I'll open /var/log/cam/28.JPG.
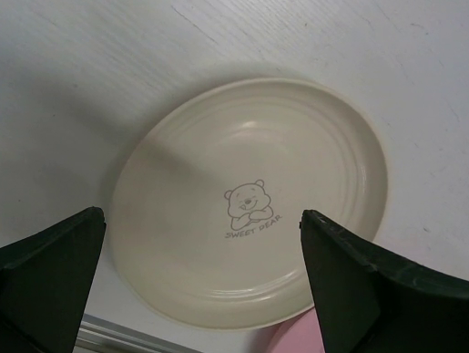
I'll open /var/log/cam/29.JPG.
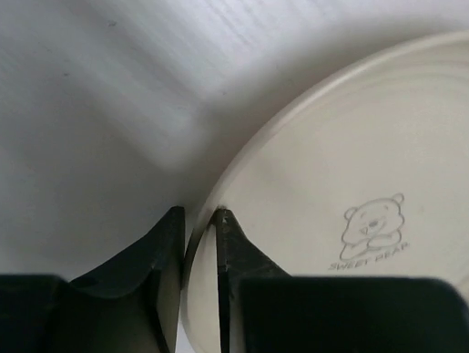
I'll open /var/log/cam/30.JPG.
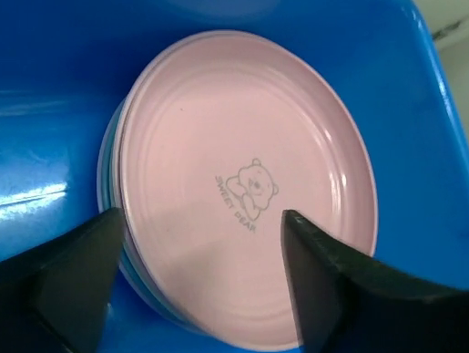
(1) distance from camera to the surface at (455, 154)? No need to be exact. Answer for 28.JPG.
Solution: 300 mm.
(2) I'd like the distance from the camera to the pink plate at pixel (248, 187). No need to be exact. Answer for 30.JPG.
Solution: 240 mm.
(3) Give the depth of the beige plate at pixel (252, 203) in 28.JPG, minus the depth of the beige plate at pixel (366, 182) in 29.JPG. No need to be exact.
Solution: 105 mm.
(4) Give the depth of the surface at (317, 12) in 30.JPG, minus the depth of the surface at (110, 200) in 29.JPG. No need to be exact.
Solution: 129 mm.
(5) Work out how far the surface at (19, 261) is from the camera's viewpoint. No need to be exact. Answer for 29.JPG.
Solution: 143 mm.
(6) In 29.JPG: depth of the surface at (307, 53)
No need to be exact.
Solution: 126 mm.
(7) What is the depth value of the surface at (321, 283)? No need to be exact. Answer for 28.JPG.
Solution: 123 mm.
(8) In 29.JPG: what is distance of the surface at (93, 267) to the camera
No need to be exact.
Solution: 154 mm.
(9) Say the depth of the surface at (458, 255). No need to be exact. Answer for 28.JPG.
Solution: 358 mm.
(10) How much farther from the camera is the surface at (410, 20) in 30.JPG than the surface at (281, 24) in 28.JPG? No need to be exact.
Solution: 77 mm.
